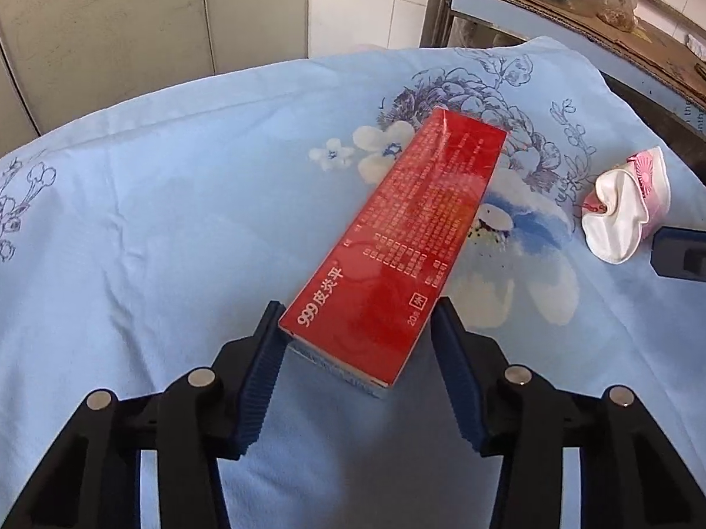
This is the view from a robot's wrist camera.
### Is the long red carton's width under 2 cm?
No.

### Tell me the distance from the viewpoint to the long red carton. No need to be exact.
11 cm.

